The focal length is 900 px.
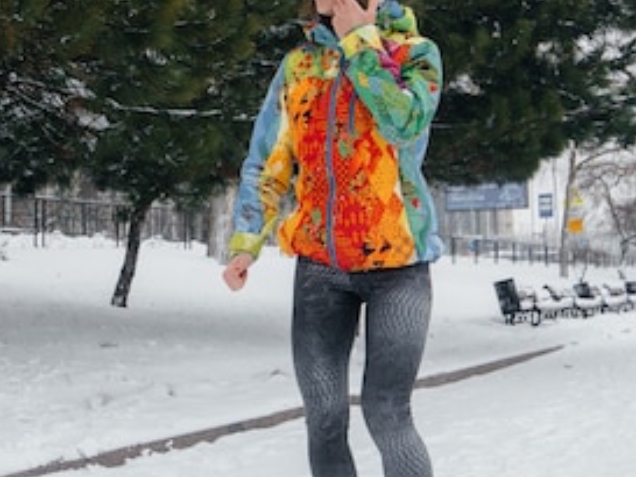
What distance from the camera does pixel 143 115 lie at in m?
7.55

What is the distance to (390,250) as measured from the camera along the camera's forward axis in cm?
250

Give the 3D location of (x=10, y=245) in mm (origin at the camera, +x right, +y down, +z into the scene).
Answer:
(-6574, 135, 19423)

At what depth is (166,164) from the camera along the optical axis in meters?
8.96

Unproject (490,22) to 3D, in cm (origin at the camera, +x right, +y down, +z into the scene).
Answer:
(194, -244, 1001)

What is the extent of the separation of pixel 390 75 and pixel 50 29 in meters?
3.98

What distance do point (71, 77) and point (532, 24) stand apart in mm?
4828

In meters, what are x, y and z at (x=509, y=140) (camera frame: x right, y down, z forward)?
(2.06, -1.06, 9.69)

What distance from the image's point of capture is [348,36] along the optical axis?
2489 mm

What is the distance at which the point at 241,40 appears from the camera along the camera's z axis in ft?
22.1

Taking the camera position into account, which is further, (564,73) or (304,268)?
(564,73)

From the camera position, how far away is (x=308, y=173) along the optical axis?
264cm

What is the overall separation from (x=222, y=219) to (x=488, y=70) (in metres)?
12.8

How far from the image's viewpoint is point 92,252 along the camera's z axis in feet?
70.8

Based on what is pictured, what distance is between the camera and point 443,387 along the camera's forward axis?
864 cm

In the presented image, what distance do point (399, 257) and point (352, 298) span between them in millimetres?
212

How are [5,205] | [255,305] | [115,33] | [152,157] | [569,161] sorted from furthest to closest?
[569,161] > [5,205] > [255,305] > [152,157] > [115,33]

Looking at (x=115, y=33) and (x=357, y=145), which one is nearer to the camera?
(x=357, y=145)

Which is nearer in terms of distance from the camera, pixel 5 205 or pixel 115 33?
pixel 115 33

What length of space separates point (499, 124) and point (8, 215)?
66.6 ft

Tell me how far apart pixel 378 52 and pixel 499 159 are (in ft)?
26.0

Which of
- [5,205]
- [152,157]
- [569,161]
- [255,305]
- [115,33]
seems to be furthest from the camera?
[569,161]

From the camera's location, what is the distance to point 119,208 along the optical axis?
11226 millimetres
